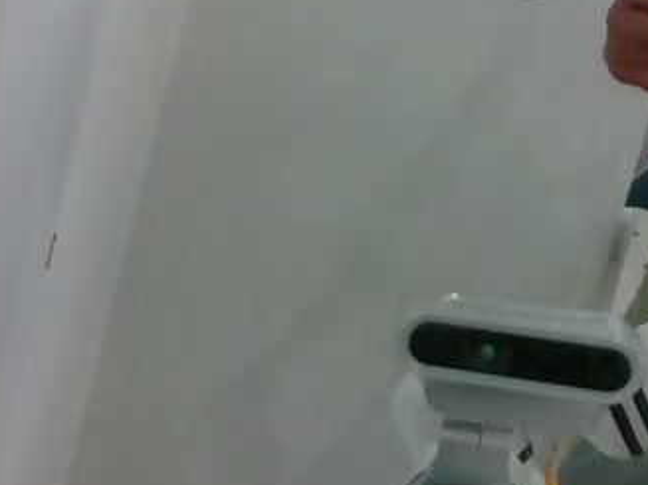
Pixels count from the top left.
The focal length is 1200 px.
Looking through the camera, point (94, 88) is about 1.32 m away.
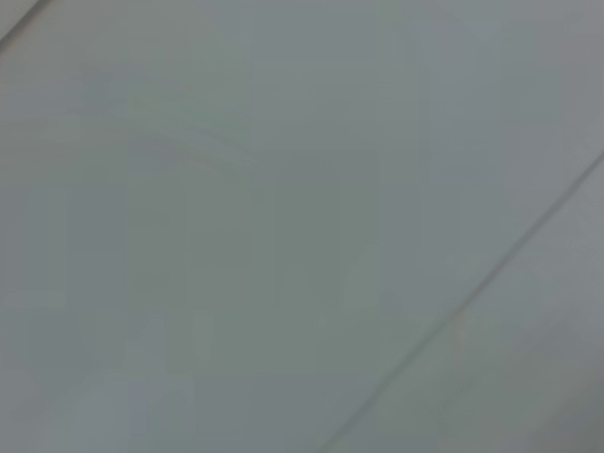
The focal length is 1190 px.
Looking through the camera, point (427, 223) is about 0.66 m away.
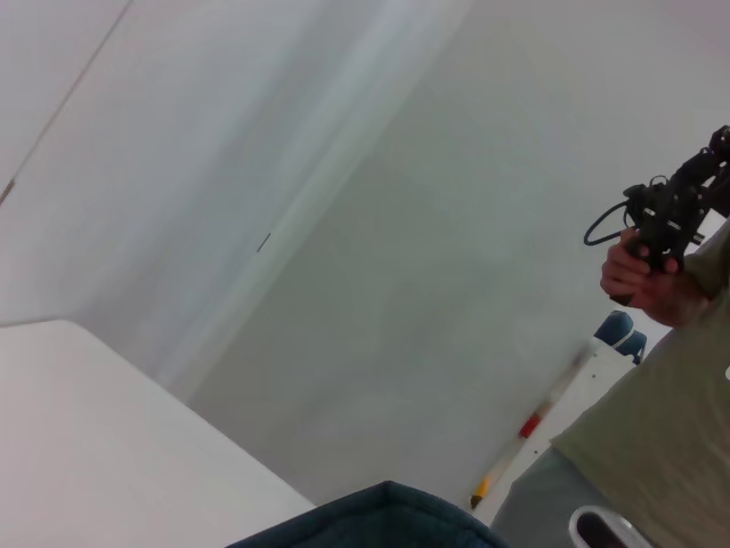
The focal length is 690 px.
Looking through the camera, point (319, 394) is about 1.60 m away.
